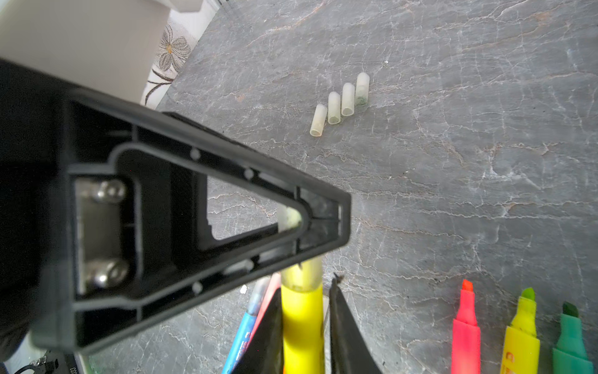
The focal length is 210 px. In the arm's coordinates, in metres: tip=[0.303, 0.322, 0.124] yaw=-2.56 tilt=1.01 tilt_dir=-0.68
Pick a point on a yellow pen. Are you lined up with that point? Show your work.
Yellow pen: pixel (522, 344)
Where the gripper would land, going straight down: (361, 297)
Gap right in the image ≈ 0.096 m
Gap up in the image ≈ -0.026 m
Image right, in the arm's axes = (cos(yaw), sin(yaw)) = (cos(-2.56), sin(-2.56)) = (-0.836, -0.549)
Image up, in the arm's axes = (-sin(yaw), cos(yaw)) = (0.549, -0.836)
Move = gap right · image right + gap up · image up = 0.096 · (-0.836, -0.549) + (-0.026) · (0.549, -0.836) = (-0.095, -0.031) m
Goal = tip + move = (0.303, 0.322) + (-0.095, -0.031) = (0.208, 0.291) m
Length of the move = √((-0.095)² + (-0.031)²) = 0.100 m
Lined up (within 0.02 m)? 0.100 ≥ 0.02, so no
